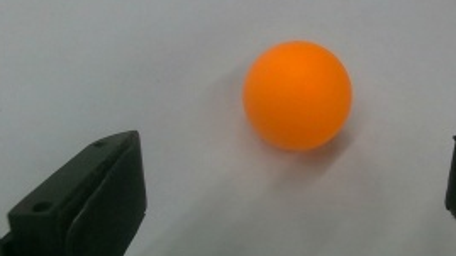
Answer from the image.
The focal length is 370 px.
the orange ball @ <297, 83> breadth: 4 centimeters
